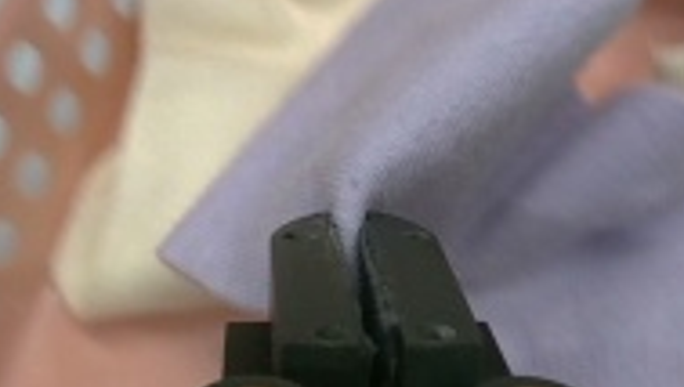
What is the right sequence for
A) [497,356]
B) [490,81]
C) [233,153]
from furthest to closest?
[233,153], [490,81], [497,356]

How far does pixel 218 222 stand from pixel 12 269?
5.0 centimetres

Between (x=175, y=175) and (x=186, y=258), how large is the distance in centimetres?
2.4

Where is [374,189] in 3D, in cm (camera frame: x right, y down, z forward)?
(0.4, 0.0, 10.6)

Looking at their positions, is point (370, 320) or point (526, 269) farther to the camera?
point (526, 269)

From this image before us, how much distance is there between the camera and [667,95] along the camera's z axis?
0.119 meters

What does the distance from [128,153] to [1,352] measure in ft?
0.158

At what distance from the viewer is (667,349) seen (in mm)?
107

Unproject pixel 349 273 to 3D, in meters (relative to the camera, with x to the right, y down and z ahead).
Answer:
(0.001, 0.009, 0.092)

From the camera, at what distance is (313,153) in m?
0.122

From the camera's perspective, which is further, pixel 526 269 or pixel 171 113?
pixel 171 113

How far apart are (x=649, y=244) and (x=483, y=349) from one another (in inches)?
1.85

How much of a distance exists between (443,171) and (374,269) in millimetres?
25

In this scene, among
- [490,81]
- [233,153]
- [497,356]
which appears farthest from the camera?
[233,153]

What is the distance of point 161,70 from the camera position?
15.4cm

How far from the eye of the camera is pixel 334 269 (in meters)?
0.092

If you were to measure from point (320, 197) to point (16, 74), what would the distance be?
0.068m

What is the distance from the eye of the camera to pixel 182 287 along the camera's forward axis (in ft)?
0.473

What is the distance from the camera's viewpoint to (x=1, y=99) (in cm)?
14.0

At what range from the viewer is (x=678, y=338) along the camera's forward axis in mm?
109

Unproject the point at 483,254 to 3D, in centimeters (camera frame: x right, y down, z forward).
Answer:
(2.1, 1.0, 12.3)

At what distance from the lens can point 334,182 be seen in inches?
4.23
